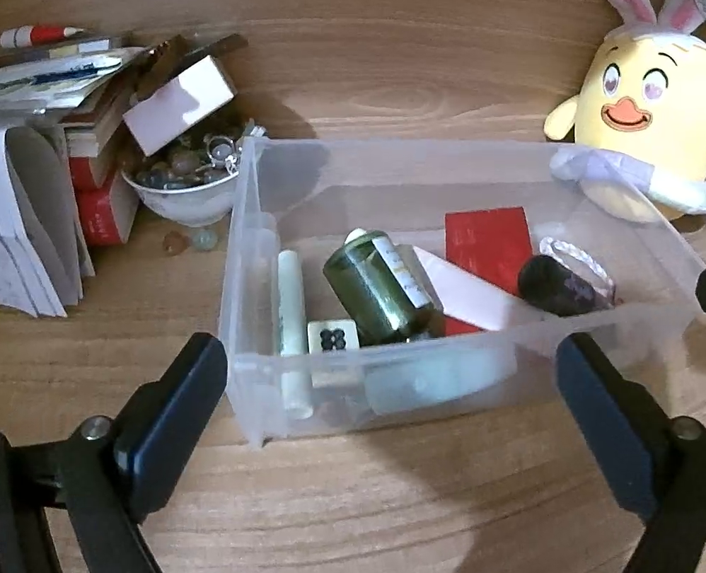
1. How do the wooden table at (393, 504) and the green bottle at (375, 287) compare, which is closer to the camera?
the wooden table
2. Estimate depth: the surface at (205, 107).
25.3 centimetres
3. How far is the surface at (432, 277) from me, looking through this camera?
24.8 centimetres
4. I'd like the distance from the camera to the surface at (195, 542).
16.6 centimetres
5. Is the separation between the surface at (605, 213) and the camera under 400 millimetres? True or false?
true
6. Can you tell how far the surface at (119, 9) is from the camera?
24.7 centimetres
